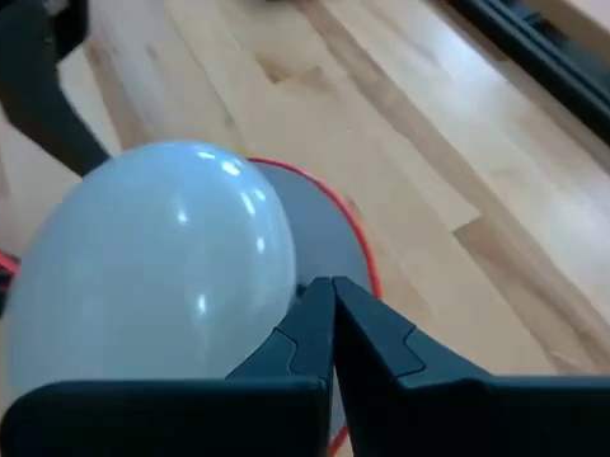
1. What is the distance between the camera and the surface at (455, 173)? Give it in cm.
31.0 cm.
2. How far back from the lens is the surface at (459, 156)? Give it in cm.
31.7 cm.
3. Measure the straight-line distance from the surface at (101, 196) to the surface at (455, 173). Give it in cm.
25.5 cm.
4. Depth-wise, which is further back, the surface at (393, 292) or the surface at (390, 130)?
The surface at (390, 130).
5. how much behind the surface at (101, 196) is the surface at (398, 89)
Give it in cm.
22.4 cm.
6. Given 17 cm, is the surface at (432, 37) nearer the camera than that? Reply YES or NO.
NO.
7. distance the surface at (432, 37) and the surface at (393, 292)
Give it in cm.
25.3 cm.
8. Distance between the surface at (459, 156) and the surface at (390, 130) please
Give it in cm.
5.7 cm.
